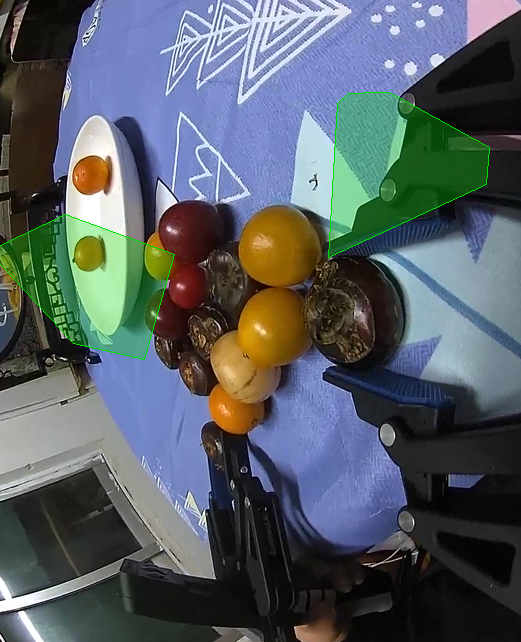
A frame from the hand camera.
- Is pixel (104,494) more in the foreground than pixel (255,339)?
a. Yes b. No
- b. No
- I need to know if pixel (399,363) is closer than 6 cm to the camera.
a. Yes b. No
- b. No
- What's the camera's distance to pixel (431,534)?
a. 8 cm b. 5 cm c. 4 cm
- b. 5 cm
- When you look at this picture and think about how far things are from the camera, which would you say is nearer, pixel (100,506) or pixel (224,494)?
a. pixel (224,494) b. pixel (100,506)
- a. pixel (224,494)
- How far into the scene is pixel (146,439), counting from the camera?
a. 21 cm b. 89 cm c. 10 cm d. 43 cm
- d. 43 cm
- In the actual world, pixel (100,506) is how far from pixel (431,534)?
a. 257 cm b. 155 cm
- b. 155 cm
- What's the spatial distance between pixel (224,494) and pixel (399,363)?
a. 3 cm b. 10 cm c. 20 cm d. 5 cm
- c. 20 cm
